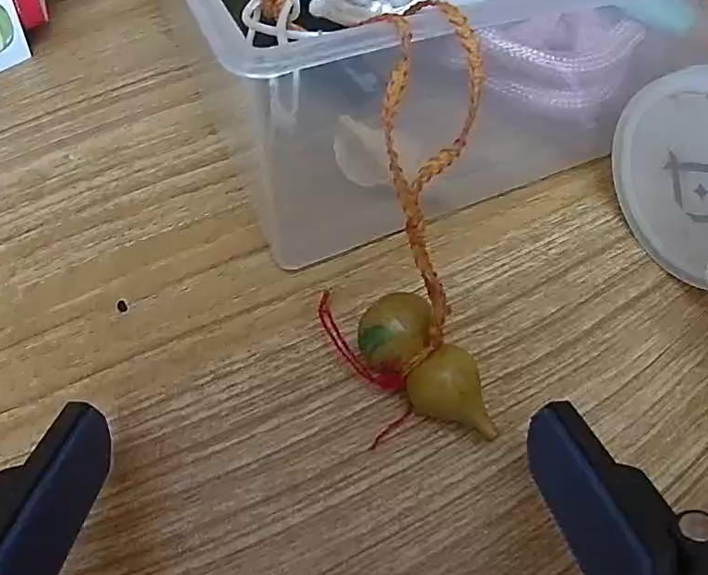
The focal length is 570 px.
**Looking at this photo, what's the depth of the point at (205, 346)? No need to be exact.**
14 cm

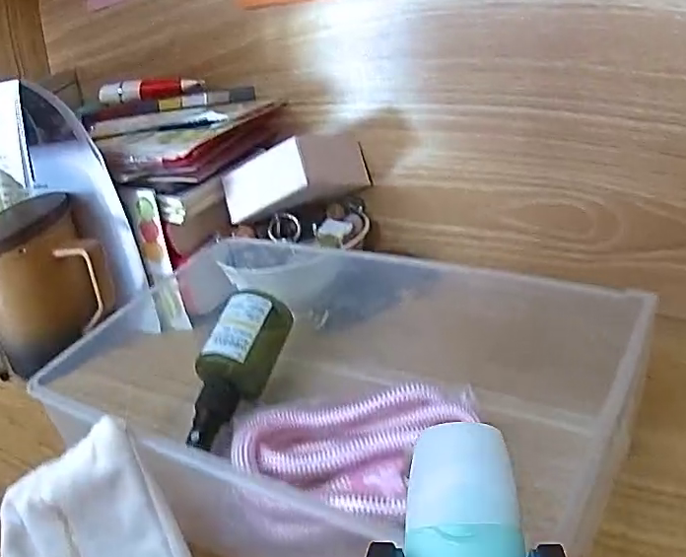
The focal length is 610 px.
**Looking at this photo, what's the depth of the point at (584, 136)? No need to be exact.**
35 cm

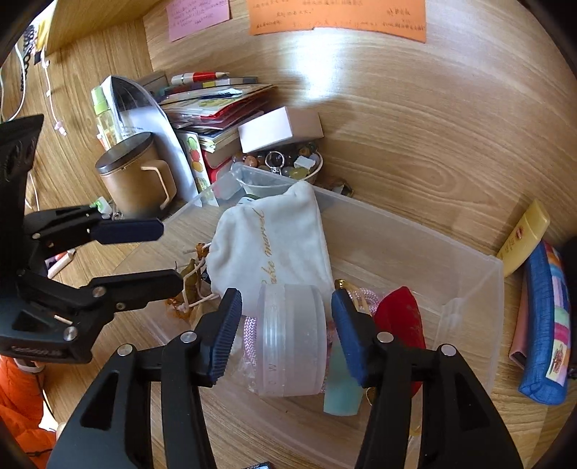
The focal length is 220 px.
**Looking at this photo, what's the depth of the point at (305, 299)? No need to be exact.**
10 cm

